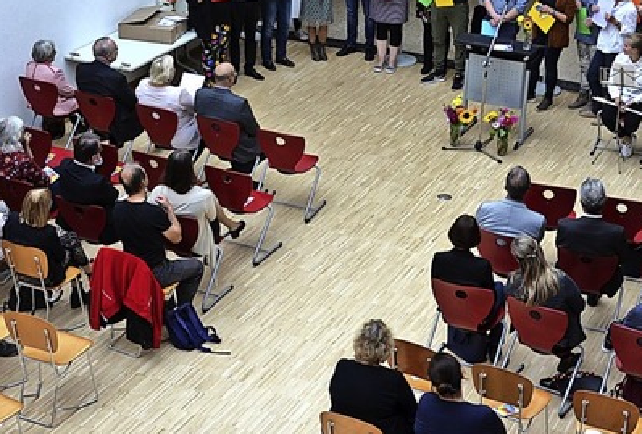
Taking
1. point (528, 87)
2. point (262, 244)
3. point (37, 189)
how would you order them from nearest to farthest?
point (37, 189)
point (262, 244)
point (528, 87)

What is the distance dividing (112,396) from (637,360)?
11.6 feet

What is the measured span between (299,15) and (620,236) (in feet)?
24.0

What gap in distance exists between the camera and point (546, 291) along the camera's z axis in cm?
858

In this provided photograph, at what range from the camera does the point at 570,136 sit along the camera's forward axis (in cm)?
1367

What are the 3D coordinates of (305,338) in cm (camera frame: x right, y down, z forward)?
(-11, 89, 985)

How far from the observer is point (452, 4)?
1436 centimetres

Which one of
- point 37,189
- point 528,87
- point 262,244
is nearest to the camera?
point 37,189

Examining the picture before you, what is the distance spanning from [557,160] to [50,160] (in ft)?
16.1

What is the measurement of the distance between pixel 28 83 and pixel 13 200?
2280 millimetres

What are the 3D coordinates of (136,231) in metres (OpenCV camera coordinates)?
(-1.29, 0.10, 9.36)

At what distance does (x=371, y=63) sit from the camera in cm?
1547

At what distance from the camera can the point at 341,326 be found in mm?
10012

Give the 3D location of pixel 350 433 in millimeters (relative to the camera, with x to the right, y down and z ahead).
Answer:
(165, 1194, 7371)

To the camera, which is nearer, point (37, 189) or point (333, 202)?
point (37, 189)

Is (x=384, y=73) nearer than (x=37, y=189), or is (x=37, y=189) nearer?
(x=37, y=189)

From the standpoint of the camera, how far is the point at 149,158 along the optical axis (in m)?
10.8

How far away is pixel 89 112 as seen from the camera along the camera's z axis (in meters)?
12.1

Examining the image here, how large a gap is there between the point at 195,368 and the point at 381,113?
531cm

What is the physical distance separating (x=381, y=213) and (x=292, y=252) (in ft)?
3.62

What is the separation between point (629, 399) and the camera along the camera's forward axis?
8.88m

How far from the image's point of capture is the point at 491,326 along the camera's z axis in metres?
9.20

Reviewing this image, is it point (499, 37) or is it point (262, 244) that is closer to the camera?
point (262, 244)
